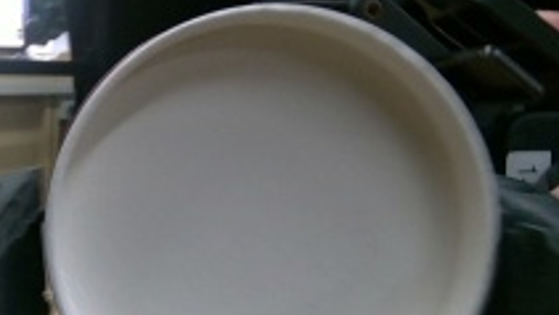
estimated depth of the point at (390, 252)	9.4 centimeters
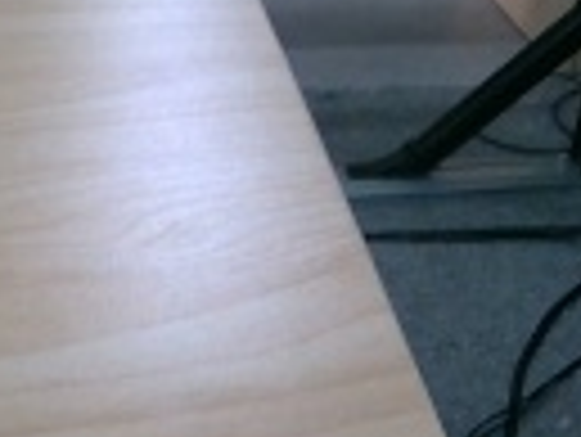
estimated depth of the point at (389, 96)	170.1 centimeters
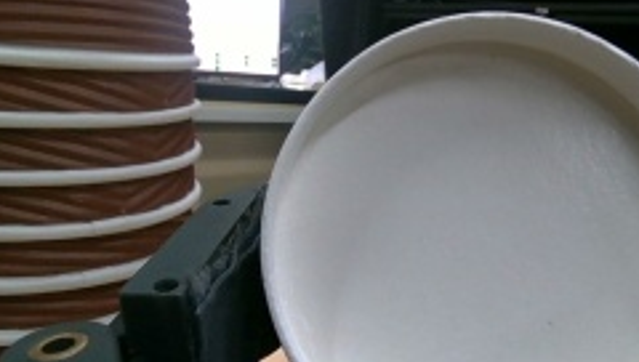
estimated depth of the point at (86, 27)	15.0 centimeters
